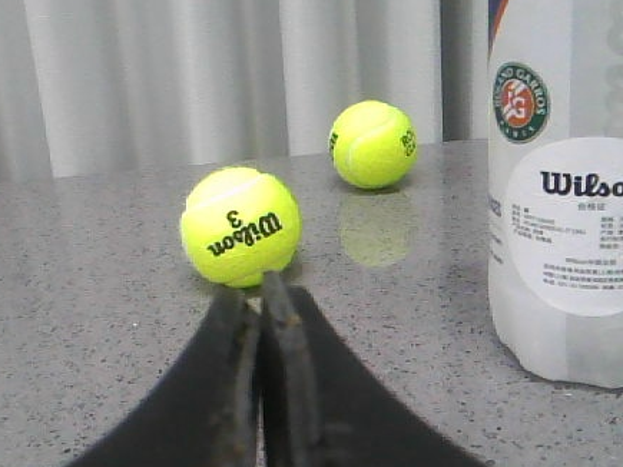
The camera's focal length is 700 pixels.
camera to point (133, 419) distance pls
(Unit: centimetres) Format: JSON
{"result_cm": 7.4}
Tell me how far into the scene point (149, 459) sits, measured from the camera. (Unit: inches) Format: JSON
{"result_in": 2.6}
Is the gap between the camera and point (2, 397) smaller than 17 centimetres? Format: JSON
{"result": false}
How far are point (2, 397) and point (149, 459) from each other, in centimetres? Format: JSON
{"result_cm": 28.2}
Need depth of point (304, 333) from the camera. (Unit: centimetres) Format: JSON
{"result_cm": 9.8}
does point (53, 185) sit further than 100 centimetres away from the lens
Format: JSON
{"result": false}
